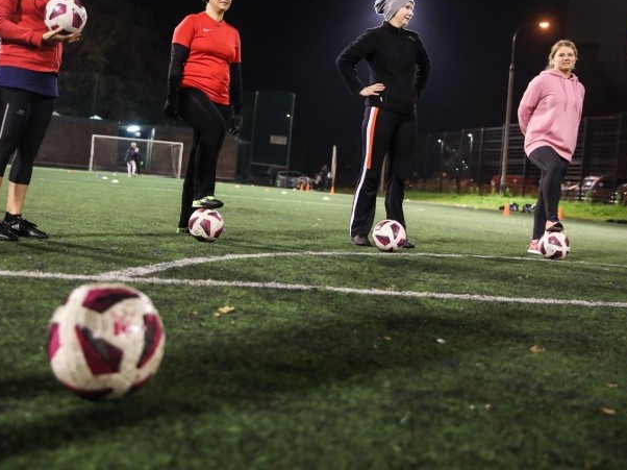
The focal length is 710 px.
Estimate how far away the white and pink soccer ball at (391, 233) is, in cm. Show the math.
Edge pixels: (371, 235), (406, 235)
Physical size ≈ 28.8 cm
Size in the image = 406 - 371 = 35 px
Distance = focal length · physical size / size in the image = 710 · 28.8 / 35 = 584.2 cm
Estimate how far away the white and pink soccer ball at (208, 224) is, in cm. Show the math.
Edge pixels: (188, 224), (224, 224)
Physical size ≈ 27.8 cm
Size in the image = 224 - 188 = 36 px
Distance = focal length · physical size / size in the image = 710 · 27.8 / 36 = 548.3 cm
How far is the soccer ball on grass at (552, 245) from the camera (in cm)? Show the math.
Edge pixels: (538, 245), (569, 245)
Physical size ≈ 27.4 cm
Size in the image = 569 - 538 = 31 px
Distance = focal length · physical size / size in the image = 710 · 27.4 / 31 = 627.5 cm
